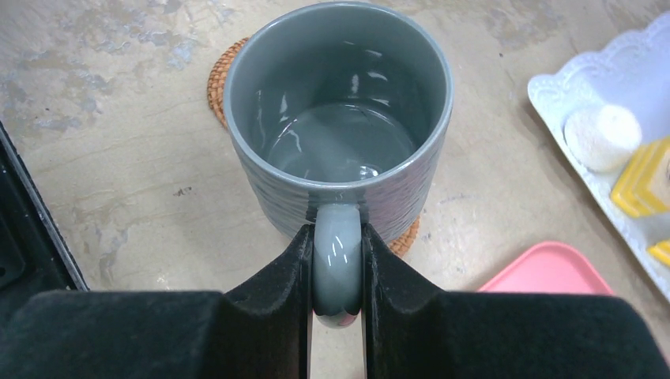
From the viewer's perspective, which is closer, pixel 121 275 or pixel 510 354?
pixel 510 354

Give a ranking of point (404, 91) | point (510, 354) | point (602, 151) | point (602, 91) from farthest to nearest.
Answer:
point (602, 91), point (602, 151), point (404, 91), point (510, 354)

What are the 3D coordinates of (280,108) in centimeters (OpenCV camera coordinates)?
(-3.1, -4.4, 17.4)

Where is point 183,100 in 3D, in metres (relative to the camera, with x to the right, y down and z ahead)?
(-0.132, -0.079, 0.285)

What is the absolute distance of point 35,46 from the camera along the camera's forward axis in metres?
0.286

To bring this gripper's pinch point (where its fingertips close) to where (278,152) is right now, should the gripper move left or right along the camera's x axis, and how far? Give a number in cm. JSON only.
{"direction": "left", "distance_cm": 3.1}

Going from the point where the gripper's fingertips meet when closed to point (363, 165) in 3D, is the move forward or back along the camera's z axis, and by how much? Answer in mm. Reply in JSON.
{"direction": "forward", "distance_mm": 30}

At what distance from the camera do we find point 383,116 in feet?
0.602

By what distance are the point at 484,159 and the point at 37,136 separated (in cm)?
36.5

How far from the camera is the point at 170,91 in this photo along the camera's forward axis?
28.6cm

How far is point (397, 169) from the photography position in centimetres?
11.8

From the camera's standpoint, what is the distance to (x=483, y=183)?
288 mm

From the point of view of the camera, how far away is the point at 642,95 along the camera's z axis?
1.044 ft

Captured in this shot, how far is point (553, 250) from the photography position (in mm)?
276

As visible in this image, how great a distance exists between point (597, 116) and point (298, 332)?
0.303 meters

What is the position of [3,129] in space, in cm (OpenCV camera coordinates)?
(-26.5, -5.2, 26.7)

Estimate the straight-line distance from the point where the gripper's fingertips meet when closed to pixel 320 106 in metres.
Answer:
0.074

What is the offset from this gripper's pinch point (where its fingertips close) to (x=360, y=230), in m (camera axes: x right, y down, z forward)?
(0.008, -0.003, -0.028)

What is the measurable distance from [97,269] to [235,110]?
19.8cm

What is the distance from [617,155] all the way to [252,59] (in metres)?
0.289

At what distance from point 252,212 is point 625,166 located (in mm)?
324

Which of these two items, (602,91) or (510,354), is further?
(602,91)

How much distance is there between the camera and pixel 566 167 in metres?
0.298

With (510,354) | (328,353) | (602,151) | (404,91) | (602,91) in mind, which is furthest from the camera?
(602,91)

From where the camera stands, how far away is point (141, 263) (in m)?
0.252

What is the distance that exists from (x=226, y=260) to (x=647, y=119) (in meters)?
0.391

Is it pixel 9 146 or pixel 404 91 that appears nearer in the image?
pixel 404 91
